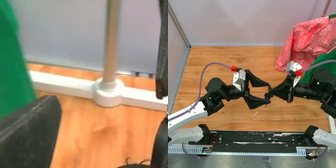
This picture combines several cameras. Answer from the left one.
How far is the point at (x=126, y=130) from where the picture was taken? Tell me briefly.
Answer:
Its depth is about 639mm.
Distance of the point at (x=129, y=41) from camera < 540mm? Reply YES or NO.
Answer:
NO
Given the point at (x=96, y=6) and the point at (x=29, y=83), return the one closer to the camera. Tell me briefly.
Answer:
The point at (x=29, y=83) is closer.
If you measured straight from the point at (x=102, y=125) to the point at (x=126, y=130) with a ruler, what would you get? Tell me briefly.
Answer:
Roughly 42mm in a straight line.
